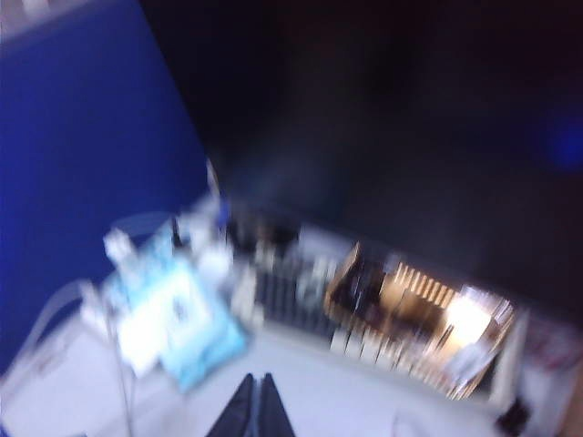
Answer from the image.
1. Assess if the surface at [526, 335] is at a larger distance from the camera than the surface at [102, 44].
no
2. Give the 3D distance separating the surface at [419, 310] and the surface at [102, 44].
65.0 cm
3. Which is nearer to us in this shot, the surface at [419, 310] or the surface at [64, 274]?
the surface at [419, 310]
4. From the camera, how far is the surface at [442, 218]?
43.6 cm
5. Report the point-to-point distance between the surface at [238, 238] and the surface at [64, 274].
31.8 cm
